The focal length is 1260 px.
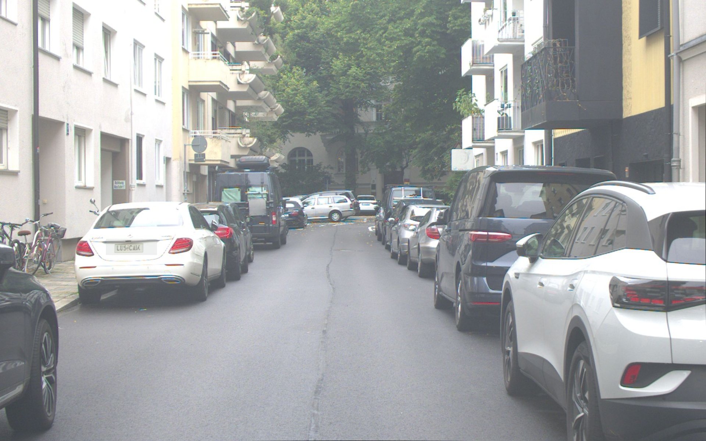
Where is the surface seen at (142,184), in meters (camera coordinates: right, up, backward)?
(-5.97, 0.90, -36.12)

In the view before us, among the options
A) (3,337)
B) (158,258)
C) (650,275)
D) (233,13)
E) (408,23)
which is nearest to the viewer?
(650,275)

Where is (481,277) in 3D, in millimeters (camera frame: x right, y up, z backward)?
(1429, -670, -13809)

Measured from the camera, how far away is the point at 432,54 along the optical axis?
175 ft

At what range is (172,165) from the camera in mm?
41889

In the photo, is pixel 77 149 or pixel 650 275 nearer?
pixel 650 275

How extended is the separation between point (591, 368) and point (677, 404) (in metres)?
0.69

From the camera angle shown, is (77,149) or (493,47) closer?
(77,149)

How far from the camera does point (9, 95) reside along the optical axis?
2318 cm

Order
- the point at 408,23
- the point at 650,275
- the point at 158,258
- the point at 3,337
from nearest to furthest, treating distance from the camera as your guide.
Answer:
1. the point at 650,275
2. the point at 3,337
3. the point at 158,258
4. the point at 408,23

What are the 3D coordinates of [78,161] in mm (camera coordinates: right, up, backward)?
(-6109, 1214, -28292)

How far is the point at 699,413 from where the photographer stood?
602cm

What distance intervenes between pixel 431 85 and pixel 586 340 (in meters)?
49.9

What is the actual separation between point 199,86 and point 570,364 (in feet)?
130

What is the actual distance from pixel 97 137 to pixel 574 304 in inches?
984

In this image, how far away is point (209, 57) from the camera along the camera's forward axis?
46.4 m

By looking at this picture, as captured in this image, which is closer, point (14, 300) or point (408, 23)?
point (14, 300)

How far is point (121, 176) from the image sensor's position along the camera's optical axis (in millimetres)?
35801

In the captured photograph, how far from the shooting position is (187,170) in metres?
44.0

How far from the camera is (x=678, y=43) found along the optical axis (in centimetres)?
2102

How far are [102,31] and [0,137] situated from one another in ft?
29.6

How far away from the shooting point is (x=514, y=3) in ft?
136

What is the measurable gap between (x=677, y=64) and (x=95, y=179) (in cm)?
1549
